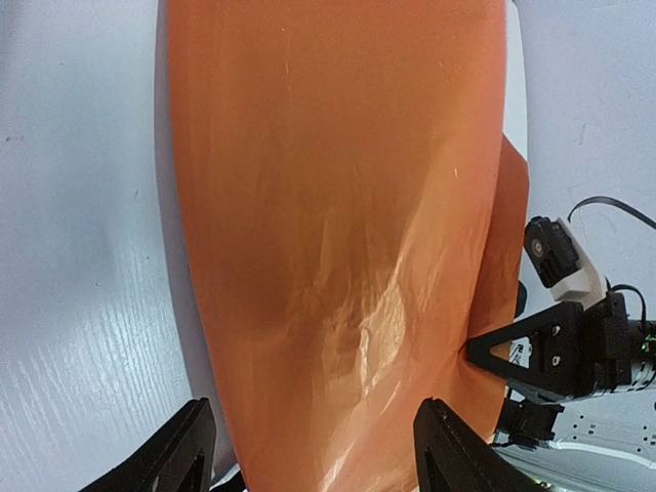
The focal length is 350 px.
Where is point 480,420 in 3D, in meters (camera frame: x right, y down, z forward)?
(0.105, 0.119, 0.191)

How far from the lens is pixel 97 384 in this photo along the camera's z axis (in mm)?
123

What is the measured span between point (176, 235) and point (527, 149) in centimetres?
66.2

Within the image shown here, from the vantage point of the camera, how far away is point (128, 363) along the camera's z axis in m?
0.133

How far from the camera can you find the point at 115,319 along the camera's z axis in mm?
128

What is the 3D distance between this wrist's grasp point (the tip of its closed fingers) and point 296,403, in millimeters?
64

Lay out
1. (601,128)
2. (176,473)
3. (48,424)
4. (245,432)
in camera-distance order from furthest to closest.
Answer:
(601,128) > (245,432) > (48,424) > (176,473)

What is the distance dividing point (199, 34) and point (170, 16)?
0.016m

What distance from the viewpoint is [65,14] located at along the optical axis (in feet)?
0.301

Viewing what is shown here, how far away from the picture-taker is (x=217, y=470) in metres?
0.173

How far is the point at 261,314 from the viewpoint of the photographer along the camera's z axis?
150mm

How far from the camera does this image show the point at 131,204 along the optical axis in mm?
128

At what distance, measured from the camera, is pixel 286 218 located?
0.492 feet

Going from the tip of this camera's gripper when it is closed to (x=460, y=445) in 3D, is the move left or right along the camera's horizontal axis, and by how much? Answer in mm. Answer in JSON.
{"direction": "right", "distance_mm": 32}

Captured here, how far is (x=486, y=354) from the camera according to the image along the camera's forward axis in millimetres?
198

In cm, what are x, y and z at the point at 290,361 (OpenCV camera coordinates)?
(-1.3, 5.5, 15.1)

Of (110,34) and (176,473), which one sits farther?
(110,34)

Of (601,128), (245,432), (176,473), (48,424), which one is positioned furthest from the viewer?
(601,128)

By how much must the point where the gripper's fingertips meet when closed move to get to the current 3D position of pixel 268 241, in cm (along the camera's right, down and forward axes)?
(-2.2, -5.1, 5.6)

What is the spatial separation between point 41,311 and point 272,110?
130 mm

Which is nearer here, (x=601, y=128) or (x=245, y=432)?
(x=245, y=432)

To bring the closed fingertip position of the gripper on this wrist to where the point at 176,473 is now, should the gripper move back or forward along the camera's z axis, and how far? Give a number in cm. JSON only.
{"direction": "back", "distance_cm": 2.7}

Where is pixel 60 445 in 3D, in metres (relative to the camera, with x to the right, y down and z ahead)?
(-0.117, 0.093, 0.109)

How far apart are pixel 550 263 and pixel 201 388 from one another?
0.844 feet

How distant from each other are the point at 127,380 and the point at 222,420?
2.55 inches

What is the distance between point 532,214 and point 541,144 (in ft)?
0.462

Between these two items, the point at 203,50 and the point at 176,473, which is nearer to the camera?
the point at 176,473
